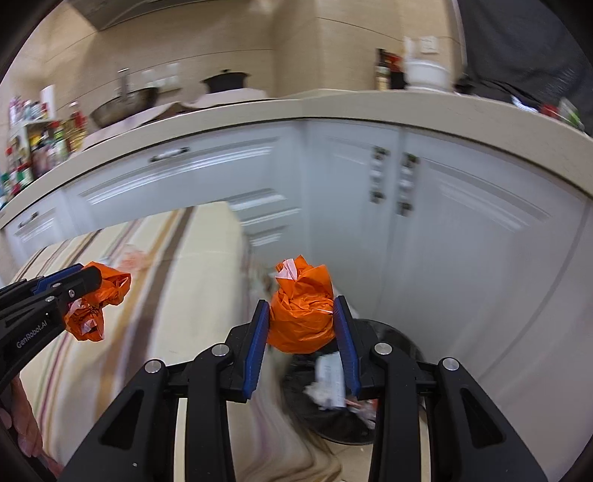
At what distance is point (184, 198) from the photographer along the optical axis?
2.054ft

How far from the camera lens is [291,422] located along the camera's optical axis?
0.295 metres

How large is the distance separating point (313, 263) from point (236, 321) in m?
0.742

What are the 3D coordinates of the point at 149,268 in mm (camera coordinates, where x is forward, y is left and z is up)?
(285, 214, -39)

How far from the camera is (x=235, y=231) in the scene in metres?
0.376

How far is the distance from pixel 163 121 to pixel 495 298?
81.9cm

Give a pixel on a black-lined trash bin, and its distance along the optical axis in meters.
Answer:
(335, 410), 0.352 meters

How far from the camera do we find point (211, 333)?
19.3 cm

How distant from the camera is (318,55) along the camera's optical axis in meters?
0.636

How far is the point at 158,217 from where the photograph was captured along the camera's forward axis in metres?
0.448

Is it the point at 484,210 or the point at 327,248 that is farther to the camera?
the point at 327,248

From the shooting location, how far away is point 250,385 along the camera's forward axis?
0.065 m

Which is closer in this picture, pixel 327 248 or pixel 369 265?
pixel 369 265

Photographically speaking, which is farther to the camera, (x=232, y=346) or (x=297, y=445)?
(x=297, y=445)

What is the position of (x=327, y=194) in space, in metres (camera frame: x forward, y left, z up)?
(0.680, -0.093, 0.141)

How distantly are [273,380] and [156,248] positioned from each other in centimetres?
28.8

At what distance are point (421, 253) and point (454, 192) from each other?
0.480ft

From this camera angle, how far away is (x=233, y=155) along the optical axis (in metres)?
0.635
